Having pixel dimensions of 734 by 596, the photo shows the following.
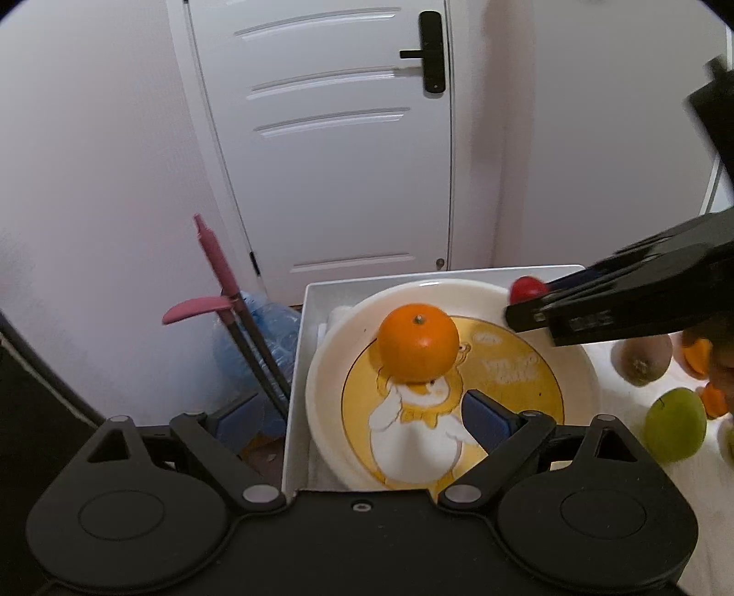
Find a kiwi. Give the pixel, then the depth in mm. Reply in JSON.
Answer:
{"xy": [642, 360], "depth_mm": 208}

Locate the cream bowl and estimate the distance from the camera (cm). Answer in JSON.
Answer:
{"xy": [321, 367], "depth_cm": 23.0}

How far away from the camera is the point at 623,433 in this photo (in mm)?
73

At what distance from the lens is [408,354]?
224 mm

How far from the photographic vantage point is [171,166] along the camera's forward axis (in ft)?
2.59

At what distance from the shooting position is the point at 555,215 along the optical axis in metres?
0.78

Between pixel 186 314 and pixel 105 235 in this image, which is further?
pixel 105 235

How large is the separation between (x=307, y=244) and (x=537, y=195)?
0.83m

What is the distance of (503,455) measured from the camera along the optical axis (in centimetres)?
7.3

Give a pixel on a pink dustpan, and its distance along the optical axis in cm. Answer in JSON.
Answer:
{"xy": [200, 308], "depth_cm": 41.1}

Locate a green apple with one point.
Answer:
[675,424]

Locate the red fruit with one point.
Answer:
[528,289]

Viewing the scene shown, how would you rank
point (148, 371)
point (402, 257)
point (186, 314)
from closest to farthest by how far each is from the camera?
point (186, 314) → point (148, 371) → point (402, 257)

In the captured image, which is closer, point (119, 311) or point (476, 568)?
point (476, 568)

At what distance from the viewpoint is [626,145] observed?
1.420 ft

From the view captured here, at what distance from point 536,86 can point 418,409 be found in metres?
0.93

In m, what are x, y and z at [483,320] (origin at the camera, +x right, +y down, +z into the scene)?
(0.103, 0.003, 0.281)

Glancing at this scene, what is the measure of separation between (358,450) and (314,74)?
1038mm

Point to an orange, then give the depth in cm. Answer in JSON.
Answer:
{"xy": [419, 342], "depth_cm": 22.4}

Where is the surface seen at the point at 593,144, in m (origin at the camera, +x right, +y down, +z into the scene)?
(0.493, -0.369, 0.537)

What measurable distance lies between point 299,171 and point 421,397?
3.342 ft

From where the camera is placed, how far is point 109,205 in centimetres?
55.0

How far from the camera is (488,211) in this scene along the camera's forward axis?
1.19 m
